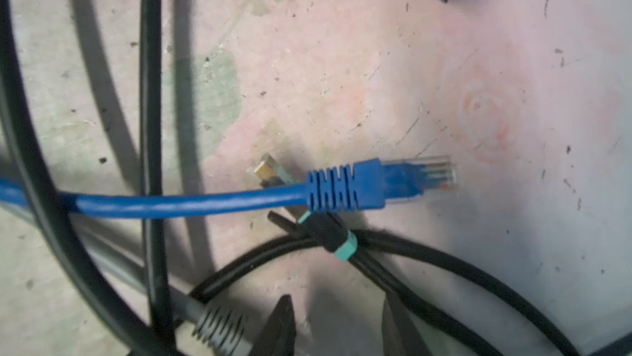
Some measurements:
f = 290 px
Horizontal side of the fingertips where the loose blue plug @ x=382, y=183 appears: right
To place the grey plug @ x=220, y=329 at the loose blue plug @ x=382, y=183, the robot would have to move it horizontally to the right in the image.
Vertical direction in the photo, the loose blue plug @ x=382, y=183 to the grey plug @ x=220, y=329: down.
